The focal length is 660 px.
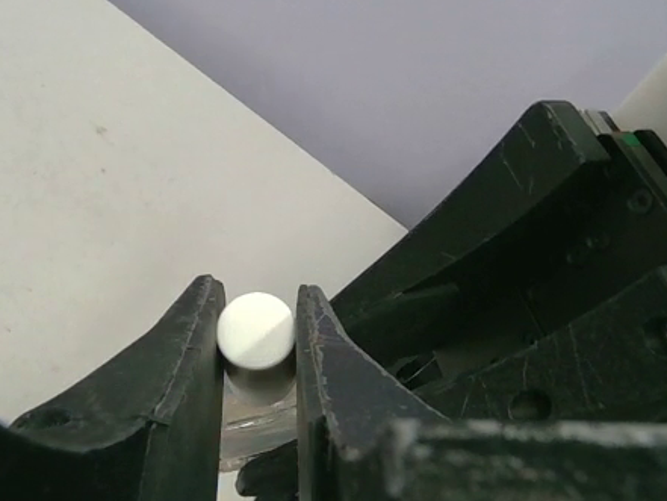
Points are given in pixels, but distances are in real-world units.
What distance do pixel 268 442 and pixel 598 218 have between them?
99 millimetres

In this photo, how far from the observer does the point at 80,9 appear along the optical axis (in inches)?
28.57

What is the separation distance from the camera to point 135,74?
70.7 centimetres

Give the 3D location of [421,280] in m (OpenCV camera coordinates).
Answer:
(0.023, 0.008, 0.174)

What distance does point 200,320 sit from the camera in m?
0.112

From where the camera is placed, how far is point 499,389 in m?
0.156

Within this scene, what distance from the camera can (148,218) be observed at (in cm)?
59.8

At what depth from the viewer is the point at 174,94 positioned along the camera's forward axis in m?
0.719

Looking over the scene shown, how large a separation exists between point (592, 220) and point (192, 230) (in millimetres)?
494

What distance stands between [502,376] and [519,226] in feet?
0.119

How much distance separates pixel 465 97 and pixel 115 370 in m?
0.684

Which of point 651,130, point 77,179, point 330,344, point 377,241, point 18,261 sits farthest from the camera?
point 377,241

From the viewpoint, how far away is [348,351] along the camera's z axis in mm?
101

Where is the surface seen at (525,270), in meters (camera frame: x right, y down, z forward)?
(0.051, 0.005, 0.181)

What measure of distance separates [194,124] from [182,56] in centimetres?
16.6

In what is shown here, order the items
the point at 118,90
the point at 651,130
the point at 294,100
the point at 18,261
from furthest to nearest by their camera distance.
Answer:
the point at 294,100 → the point at 118,90 → the point at 18,261 → the point at 651,130

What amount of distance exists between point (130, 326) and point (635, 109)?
0.441m

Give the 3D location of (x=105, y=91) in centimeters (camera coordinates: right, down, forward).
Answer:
(-24.1, -16.7, 66.6)

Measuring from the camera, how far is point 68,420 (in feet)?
0.233

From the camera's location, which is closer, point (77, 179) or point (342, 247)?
point (77, 179)

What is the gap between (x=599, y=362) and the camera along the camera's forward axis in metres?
0.144

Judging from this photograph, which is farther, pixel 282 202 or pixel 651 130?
pixel 282 202

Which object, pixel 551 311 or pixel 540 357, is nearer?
pixel 540 357
